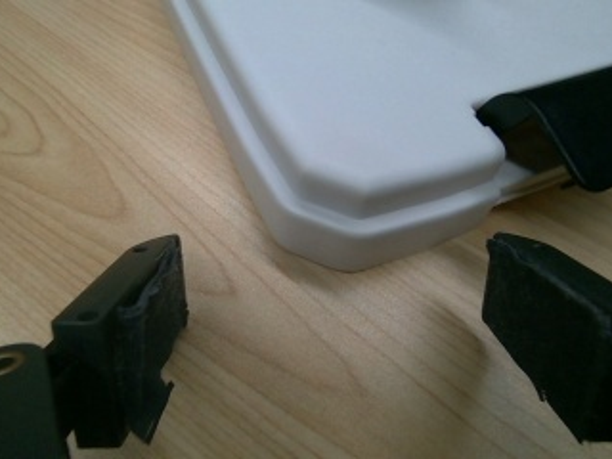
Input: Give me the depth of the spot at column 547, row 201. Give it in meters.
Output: Looks like 0.134 meters.
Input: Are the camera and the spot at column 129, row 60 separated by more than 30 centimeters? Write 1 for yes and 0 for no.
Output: 0
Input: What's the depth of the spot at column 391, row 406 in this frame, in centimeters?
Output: It's roughly 9.7 centimeters from the lens.
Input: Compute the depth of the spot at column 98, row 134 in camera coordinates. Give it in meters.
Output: That's 0.130 meters.
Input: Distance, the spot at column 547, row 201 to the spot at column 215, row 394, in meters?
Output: Approximately 0.116 meters.
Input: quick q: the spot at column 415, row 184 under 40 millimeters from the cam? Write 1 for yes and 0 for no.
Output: 0
